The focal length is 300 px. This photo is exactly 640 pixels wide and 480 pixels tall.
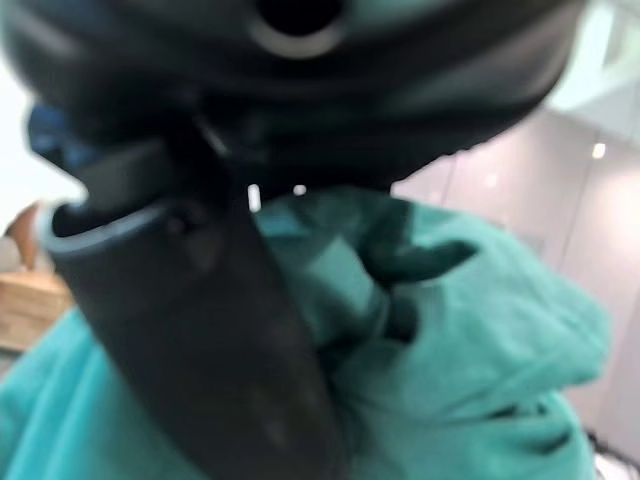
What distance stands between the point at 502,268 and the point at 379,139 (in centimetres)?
4.4

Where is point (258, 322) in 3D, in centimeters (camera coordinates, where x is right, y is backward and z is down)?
(-1.3, -6.7, 1.6)

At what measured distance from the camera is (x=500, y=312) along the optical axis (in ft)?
0.232

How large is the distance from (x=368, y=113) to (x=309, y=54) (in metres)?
0.017

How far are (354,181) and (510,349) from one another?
5.6 centimetres

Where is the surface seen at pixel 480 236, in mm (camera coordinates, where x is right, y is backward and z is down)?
(42, -78, -4)

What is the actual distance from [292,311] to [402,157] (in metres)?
0.046

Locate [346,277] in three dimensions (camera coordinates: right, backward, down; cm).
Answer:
(0.7, -7.1, 0.6)

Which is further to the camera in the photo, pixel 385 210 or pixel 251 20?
pixel 385 210

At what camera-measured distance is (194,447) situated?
0.071 meters

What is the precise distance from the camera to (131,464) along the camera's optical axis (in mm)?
74

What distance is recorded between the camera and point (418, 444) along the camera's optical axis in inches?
2.82

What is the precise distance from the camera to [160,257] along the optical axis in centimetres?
5.8

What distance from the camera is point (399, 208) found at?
8.2 centimetres

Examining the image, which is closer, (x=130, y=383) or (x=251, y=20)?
(x=251, y=20)

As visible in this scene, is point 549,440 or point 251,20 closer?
point 251,20

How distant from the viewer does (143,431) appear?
0.075 meters

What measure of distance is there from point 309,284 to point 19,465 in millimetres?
89

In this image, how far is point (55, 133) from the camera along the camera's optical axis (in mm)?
61

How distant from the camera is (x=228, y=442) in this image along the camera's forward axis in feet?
0.233

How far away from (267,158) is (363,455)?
0.252ft
